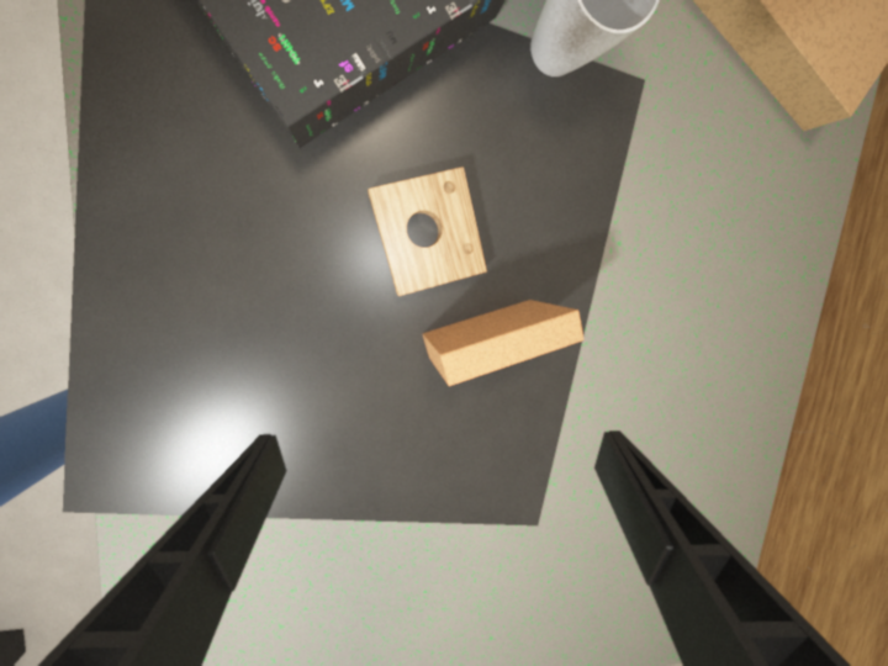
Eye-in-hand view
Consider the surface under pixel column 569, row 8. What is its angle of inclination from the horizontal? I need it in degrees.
approximately 87°
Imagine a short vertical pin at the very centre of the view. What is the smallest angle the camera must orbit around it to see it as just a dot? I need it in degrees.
approximately 16°
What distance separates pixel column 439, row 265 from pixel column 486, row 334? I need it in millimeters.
approximately 81 mm
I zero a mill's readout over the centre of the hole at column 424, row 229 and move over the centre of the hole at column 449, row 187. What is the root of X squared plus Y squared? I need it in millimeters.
approximately 41 mm
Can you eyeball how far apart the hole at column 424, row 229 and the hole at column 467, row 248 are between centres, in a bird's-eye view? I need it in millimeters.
approximately 42 mm
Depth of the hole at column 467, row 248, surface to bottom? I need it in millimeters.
approximately 4 mm
